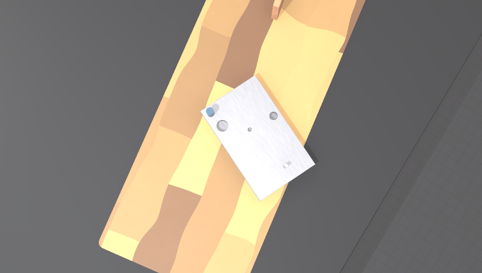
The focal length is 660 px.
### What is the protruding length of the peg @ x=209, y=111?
1 inch

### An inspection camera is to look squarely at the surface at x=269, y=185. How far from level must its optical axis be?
90°

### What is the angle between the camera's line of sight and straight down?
5°

